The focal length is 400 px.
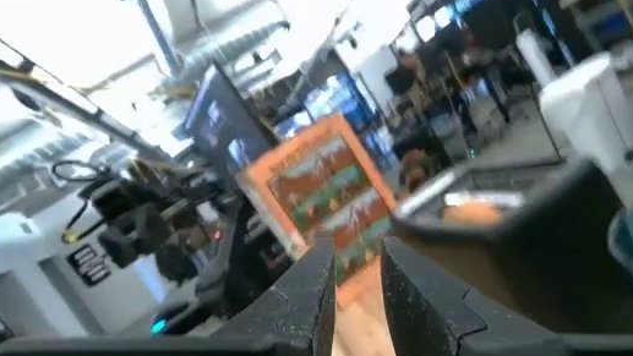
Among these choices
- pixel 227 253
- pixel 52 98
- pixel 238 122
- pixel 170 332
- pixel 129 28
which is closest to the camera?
pixel 227 253

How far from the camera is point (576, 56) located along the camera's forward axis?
4.03 meters

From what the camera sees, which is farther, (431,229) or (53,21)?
(53,21)

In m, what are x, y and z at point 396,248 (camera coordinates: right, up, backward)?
(0.020, -0.018, -0.098)

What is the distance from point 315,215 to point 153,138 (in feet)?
15.40

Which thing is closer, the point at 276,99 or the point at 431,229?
the point at 431,229

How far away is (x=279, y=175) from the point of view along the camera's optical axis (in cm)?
69.0

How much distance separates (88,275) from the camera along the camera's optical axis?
1.822 ft

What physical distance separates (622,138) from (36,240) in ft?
19.39

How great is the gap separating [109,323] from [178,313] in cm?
425.6

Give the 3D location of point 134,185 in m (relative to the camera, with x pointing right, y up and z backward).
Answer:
(-0.272, -0.011, -0.597)

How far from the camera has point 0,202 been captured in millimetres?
4498

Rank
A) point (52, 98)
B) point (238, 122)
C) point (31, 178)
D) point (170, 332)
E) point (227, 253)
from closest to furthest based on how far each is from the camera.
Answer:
point (227, 253) < point (170, 332) < point (238, 122) < point (52, 98) < point (31, 178)

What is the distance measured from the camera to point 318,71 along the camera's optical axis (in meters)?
4.97

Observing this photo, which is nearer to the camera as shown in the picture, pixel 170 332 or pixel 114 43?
pixel 170 332

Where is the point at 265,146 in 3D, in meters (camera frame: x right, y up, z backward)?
(-0.155, 0.097, -1.215)

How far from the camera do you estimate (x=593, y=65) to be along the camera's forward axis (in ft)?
7.97

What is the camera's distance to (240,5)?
4.49 metres

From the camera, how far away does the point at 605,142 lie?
232.0 centimetres

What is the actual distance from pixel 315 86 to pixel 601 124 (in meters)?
3.27

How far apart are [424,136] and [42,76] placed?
126.76 inches

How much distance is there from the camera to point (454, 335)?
0.06m

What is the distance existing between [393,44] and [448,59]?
0.78 meters
